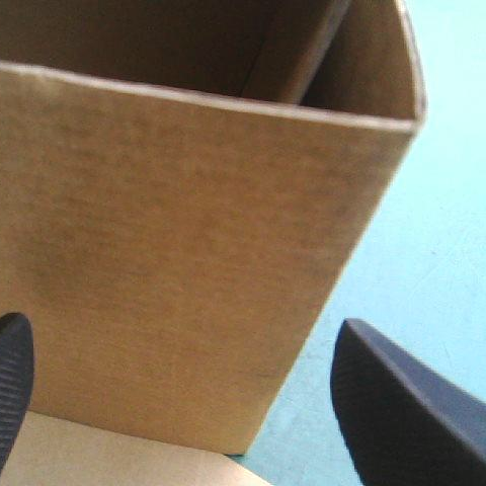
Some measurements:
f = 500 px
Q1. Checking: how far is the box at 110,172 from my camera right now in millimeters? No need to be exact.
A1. approximately 89 millimeters

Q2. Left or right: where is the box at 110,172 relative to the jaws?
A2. left

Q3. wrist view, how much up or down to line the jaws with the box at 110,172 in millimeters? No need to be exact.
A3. 50 millimeters up

